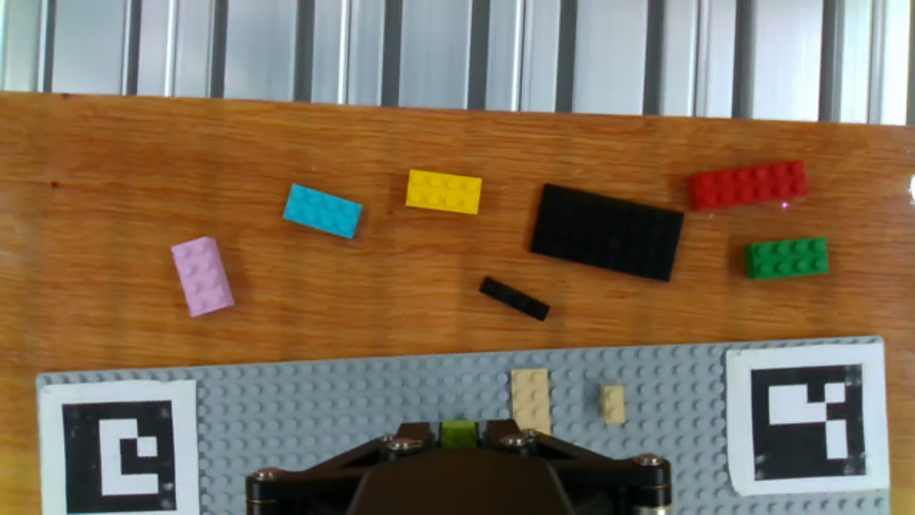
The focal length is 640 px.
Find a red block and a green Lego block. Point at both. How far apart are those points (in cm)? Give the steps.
Red block: at (764, 183), depth ≈ 28.2 cm
Green Lego block: at (789, 258), depth ≈ 28.4 cm
Offset in the image plane ≈ 3.4 cm
Depth offset = 28.4 − 28.2 = 0.2 cm
Distance = √(offset in the image plane² + depth offset²) = √(3.4² + 0.2²) = 3.4 cm
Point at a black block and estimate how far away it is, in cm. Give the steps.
Location: (608, 233)
Opposite edges: (538, 217), (675, 247)
Size in the image = √((675 − 538)² + (247 − 217)²) = 140 px
Actual size ≈ 6.2 cm
Distance = focal length × actual size / size in the image = 640 × 6.2 / 140 = 28.3 cm
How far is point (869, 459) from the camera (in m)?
0.29
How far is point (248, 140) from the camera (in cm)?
29.7
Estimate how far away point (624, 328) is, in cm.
29.5
